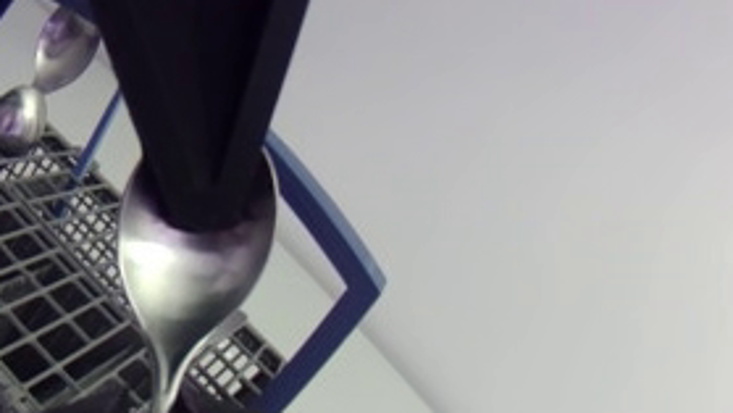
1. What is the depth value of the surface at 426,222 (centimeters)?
Approx. 71.6 centimeters.
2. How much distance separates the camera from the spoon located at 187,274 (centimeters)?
Approx. 10.3 centimeters.
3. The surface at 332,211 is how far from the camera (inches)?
Approx. 8.0 inches.
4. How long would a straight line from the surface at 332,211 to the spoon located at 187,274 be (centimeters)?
Approx. 10.4 centimeters.
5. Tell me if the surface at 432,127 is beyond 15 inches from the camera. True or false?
True.
